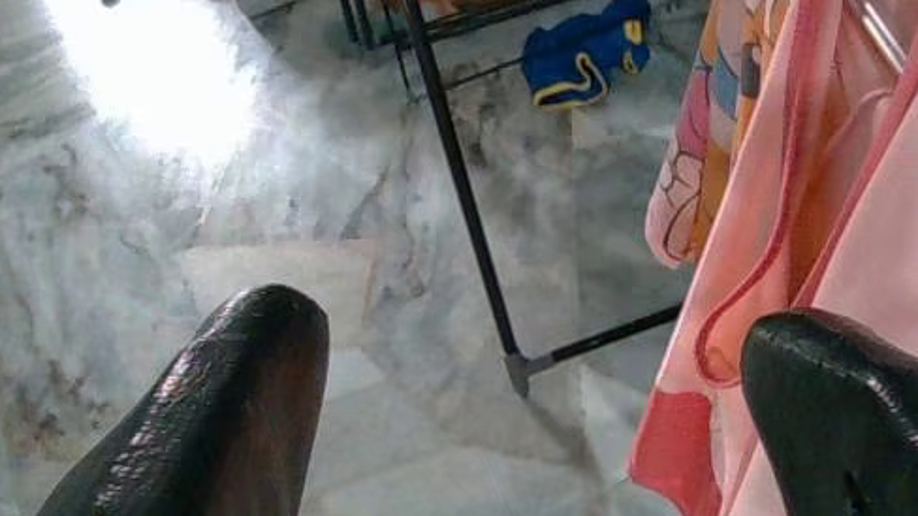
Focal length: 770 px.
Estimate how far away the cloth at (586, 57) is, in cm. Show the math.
True size ≈ 21.2 cm
Endpoints: (526, 79), (645, 36)
Apparent size = sqrt((645 - 526)^2 + (79 - 36)^2) = 127 px
Distance = focal length * true size / apparent size = 770 * 21.2 / 127 = 128.5 cm
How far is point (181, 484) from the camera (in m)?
0.06
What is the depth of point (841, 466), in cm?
7.8
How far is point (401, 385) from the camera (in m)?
0.97
